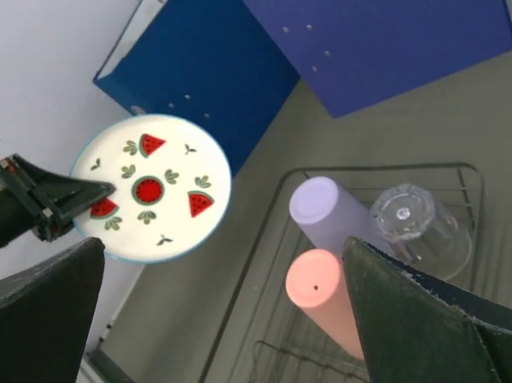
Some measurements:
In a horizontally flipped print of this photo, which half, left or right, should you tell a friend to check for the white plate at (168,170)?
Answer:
right
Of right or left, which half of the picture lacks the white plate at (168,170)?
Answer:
right
